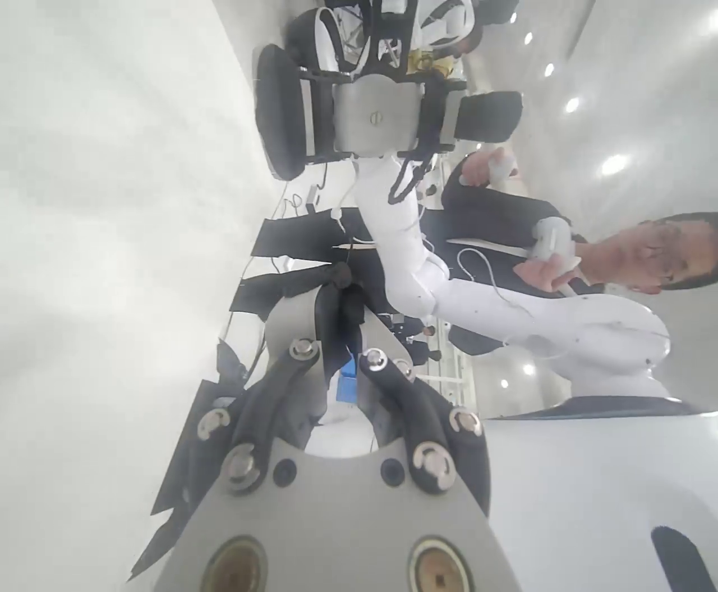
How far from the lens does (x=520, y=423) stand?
1.057ft

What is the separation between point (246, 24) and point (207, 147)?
5.976ft

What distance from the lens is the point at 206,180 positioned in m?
0.335

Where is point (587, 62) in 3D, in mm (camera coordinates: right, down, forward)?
(3583, -3437, 3700)

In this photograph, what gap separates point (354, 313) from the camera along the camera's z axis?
0.393 ft

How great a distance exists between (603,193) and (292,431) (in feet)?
18.235

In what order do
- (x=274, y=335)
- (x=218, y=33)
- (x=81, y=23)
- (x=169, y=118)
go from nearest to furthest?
1. (x=274, y=335)
2. (x=81, y=23)
3. (x=169, y=118)
4. (x=218, y=33)

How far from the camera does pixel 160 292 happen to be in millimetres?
274

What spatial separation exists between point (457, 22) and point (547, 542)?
92.41 inches

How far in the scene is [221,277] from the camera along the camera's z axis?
0.363 m

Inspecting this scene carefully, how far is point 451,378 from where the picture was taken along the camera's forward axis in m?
4.320

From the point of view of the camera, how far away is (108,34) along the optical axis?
8.77 inches

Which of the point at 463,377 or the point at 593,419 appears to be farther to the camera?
the point at 463,377

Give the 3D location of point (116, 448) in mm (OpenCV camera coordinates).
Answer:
(-214, 144, 233)

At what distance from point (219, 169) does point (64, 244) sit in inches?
8.53

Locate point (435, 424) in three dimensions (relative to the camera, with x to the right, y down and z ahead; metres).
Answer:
(0.025, 0.036, 0.069)

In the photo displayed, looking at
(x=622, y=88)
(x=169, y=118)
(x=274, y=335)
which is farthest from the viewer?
(x=622, y=88)

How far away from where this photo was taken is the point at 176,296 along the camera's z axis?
293 millimetres

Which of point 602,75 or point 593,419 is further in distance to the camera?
point 602,75

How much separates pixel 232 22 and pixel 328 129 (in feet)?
6.185

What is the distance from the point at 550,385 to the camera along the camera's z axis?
3894 millimetres

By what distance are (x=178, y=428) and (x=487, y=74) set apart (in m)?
7.040
